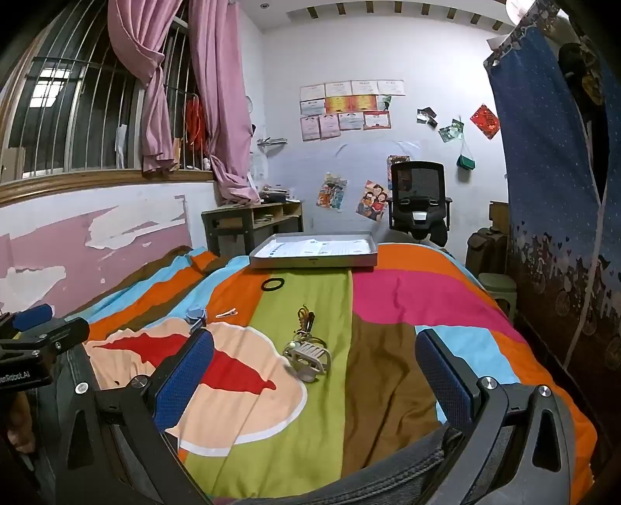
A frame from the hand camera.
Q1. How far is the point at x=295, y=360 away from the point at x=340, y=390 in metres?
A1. 0.09

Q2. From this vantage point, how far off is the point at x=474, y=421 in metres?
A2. 0.05

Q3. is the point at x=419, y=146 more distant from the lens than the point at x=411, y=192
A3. Yes

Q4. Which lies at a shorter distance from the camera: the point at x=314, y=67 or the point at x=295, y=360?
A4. point at x=295, y=360

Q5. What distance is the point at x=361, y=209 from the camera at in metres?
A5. 2.43

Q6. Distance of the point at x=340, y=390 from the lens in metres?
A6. 0.31

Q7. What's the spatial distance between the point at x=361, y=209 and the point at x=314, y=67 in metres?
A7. 1.81

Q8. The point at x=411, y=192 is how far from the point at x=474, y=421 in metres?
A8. 1.95

